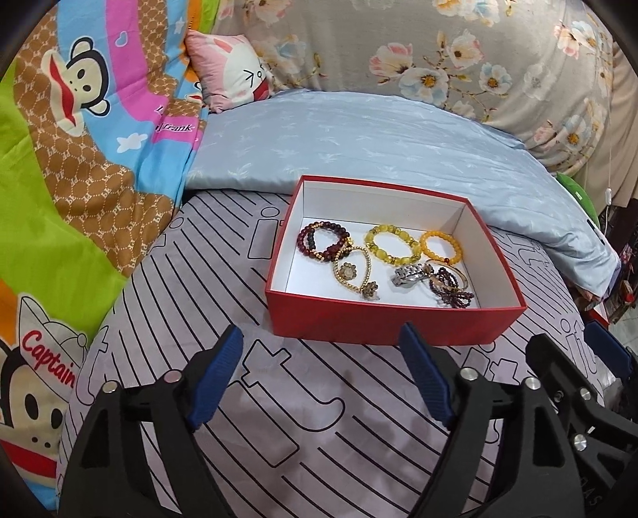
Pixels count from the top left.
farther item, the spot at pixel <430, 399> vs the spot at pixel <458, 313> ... The spot at pixel <458, 313>.
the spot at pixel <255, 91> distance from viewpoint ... 75.1 cm.
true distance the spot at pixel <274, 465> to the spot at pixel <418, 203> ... 32.8 cm.
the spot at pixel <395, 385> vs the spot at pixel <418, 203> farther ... The spot at pixel <418, 203>.
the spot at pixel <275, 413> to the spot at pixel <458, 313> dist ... 16.0 cm.
